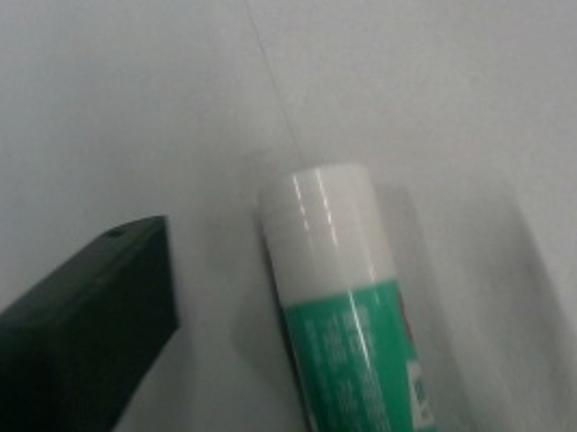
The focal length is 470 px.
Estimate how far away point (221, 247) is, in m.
0.117
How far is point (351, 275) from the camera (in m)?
0.095
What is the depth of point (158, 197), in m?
0.119
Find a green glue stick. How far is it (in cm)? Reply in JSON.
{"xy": [355, 355], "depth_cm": 9.2}
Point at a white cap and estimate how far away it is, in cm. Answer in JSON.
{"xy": [316, 206], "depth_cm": 9.9}
